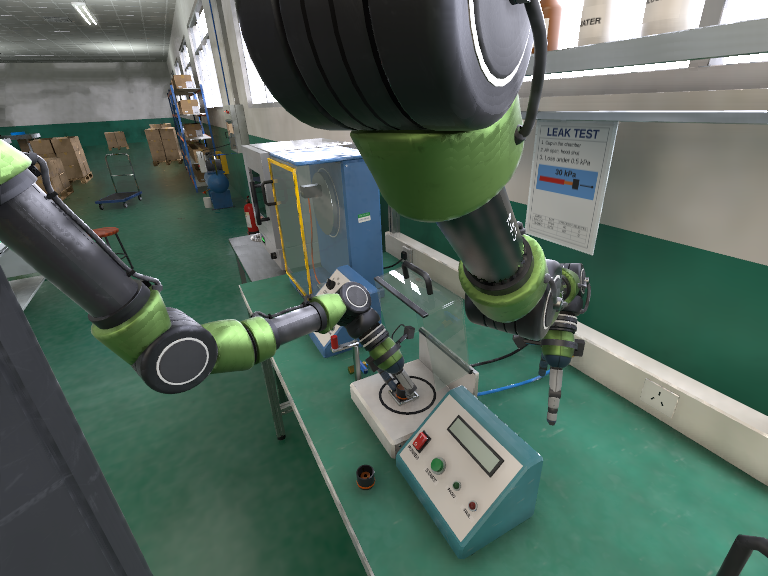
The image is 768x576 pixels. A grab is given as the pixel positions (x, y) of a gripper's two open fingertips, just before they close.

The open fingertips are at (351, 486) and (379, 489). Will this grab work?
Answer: Yes

